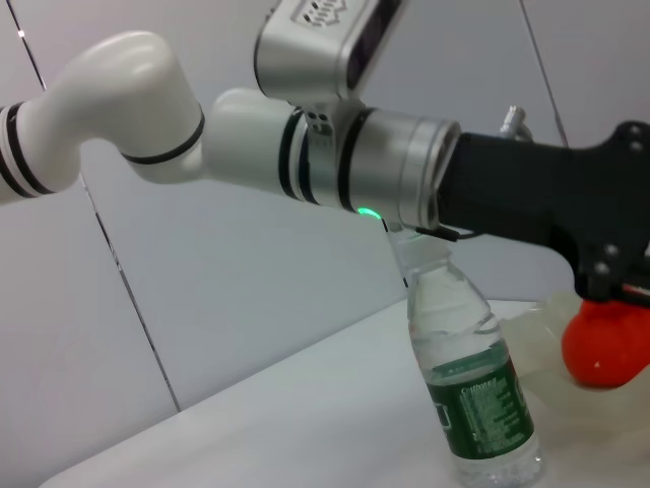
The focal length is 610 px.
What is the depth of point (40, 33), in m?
0.81
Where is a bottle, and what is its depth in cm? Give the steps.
Location: (457, 340)
Edges: (424, 376), (507, 347)
Size in the image = √((507 − 424)² + (376 − 347)²) = 88 px
Real size ≈ 5.8 cm
Distance from the camera = focal length × real size / size in the image = 610 × 5.8 / 88 = 40.2 cm
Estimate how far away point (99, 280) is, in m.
0.83
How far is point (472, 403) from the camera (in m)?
0.40
